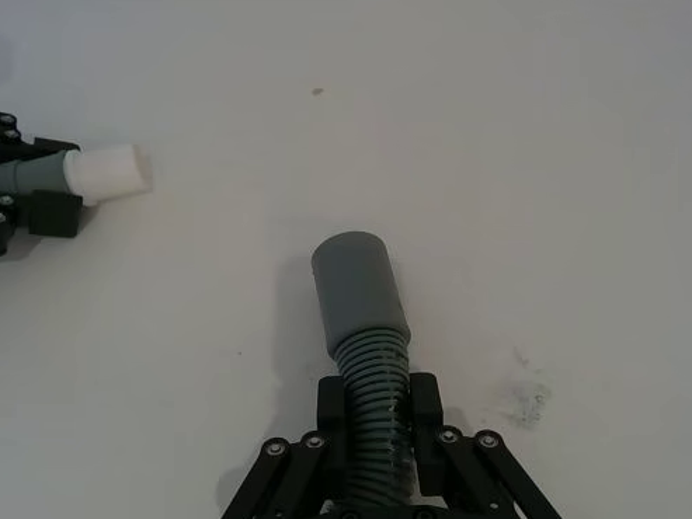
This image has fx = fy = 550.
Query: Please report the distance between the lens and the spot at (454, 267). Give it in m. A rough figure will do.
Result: Approximately 0.22 m
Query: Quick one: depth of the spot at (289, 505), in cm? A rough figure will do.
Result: Approximately 13 cm
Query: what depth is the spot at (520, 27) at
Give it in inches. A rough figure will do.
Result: Approximately 11 in
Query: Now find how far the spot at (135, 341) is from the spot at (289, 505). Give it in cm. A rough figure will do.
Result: Approximately 11 cm
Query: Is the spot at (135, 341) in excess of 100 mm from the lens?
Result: Yes
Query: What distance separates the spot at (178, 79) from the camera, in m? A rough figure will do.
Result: Approximately 0.28 m
